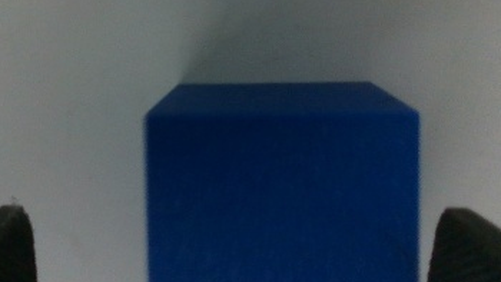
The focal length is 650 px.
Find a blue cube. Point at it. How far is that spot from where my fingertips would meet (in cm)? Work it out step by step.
Where the fingertips would meet: pixel (225, 266), depth ≈ 11.9 cm
Blue cube: pixel (282, 159), depth ≈ 12.0 cm
Forward = object depth − fingertip depth = 12.0 − 11.9 = 0.1 cm
Right of the fingertips ≈ 1.1 cm
Down from the fingertips ≈ -2.0 cm
Straight-line distance = √(forward² + right² + down²) = √(0.1² + 1.1² + (-2.0)²) = 2.3 cm
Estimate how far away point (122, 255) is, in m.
0.17
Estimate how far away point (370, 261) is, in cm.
12.0
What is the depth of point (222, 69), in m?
0.17
